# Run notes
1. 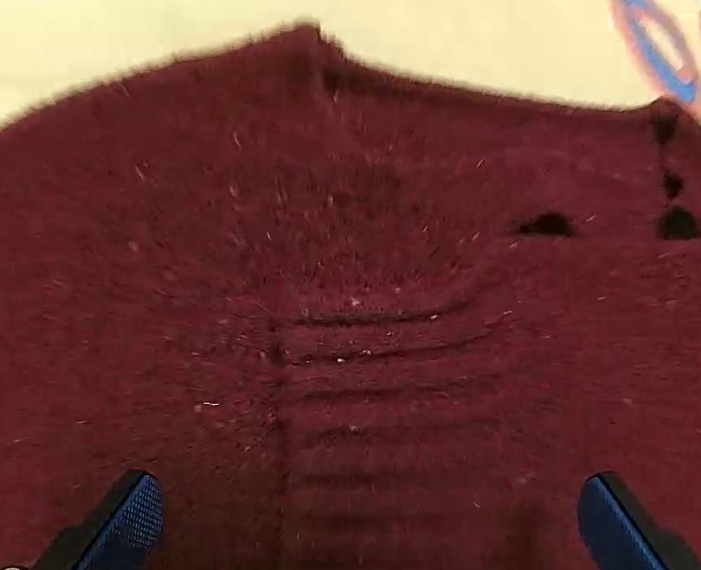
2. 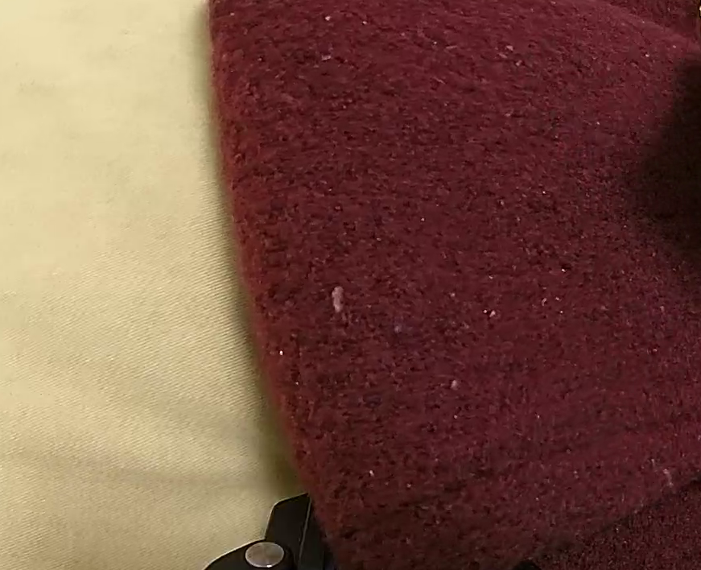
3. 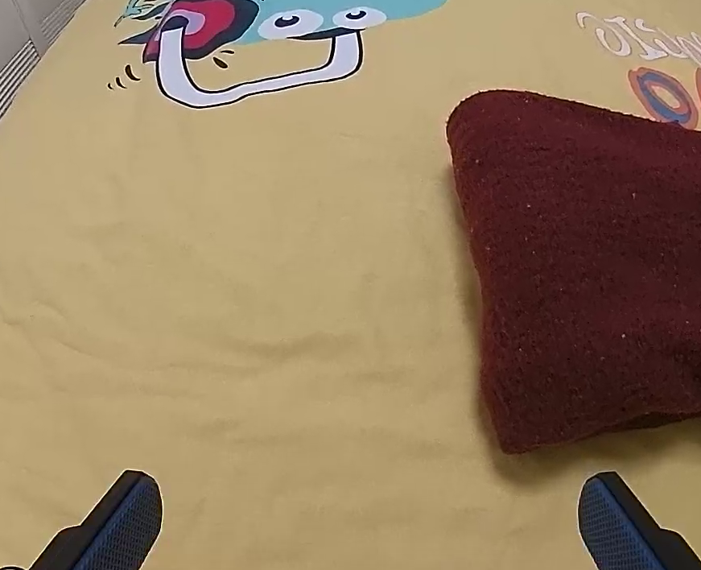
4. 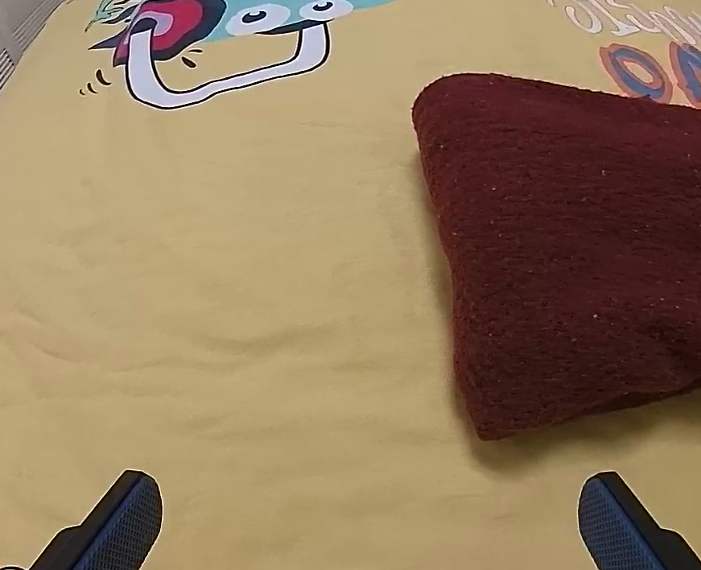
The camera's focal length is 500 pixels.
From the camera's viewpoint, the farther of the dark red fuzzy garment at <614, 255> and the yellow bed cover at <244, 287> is the yellow bed cover.
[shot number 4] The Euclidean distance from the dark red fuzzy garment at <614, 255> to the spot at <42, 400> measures 404 mm.
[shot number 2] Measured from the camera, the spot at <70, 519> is 87 mm away.
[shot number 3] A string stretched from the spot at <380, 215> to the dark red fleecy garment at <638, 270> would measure 192 mm.
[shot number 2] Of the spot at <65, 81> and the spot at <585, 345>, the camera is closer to the spot at <585, 345>.
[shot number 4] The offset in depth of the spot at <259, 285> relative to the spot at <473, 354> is 96 mm.
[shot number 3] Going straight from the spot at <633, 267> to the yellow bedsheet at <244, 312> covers 252 mm.
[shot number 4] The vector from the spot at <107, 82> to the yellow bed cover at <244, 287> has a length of 411 mm.
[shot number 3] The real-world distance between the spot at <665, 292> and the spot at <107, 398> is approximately 367 mm.
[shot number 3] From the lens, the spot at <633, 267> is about 244 mm away.
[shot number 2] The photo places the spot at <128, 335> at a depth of 103 mm.
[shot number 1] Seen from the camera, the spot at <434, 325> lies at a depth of 134 mm.
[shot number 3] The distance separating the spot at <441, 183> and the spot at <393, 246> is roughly 72 mm.
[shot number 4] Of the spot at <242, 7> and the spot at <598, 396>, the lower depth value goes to the spot at <598, 396>.
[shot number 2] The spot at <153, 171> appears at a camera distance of 117 mm.
